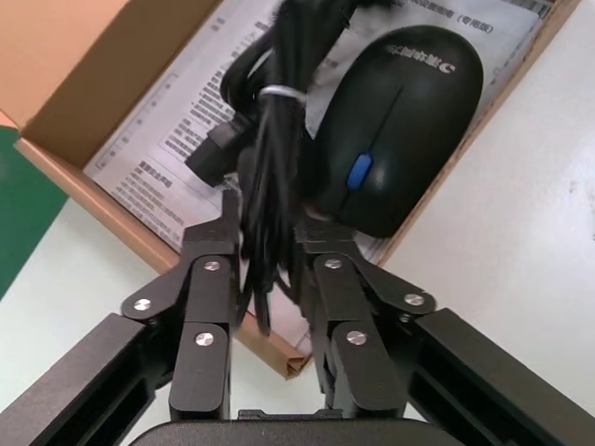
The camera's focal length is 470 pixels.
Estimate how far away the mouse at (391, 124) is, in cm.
21.0
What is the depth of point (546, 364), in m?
0.186
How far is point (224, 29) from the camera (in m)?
0.279
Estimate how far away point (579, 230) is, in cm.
19.8
